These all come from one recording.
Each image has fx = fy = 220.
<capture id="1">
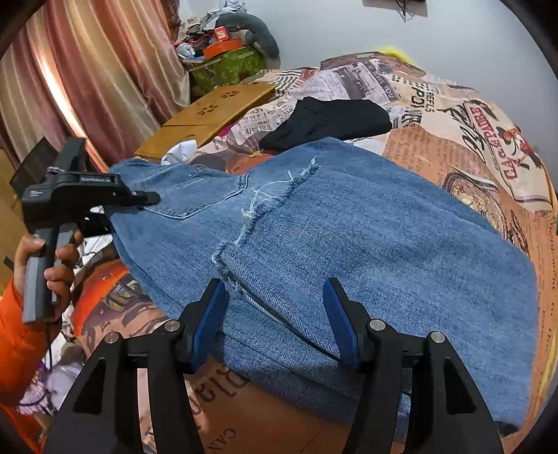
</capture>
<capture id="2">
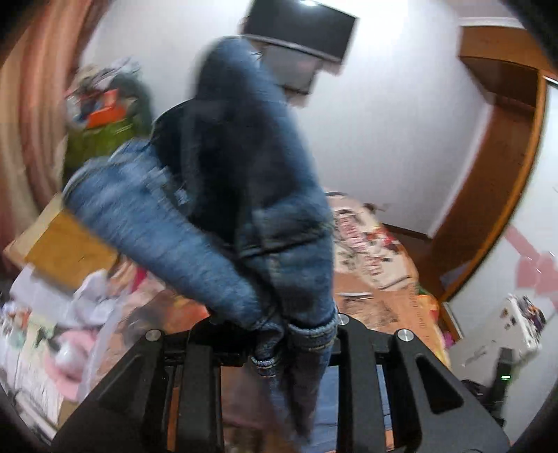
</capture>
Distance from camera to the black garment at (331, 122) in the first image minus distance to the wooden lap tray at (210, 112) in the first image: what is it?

-252mm

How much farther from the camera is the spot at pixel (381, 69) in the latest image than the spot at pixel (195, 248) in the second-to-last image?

1044mm

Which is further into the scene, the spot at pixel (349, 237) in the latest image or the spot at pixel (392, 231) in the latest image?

the spot at pixel (392, 231) in the latest image

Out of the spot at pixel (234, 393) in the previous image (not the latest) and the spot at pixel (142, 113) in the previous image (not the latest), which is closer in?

the spot at pixel (234, 393) in the previous image (not the latest)

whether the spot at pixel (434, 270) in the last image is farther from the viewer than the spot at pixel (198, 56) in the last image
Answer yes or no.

yes

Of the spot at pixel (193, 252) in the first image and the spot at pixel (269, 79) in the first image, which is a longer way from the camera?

the spot at pixel (269, 79) in the first image

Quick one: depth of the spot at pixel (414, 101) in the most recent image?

1328mm

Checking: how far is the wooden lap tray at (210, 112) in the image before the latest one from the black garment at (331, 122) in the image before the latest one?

463mm

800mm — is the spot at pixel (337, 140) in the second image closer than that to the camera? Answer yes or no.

no

